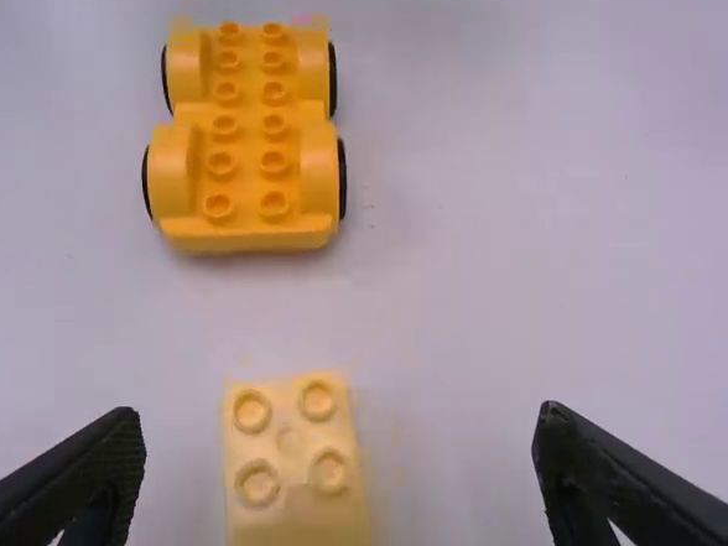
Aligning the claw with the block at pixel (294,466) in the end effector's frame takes ten millimetres to the left and twenty millimetres down.
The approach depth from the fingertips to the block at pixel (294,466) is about nine millimetres.
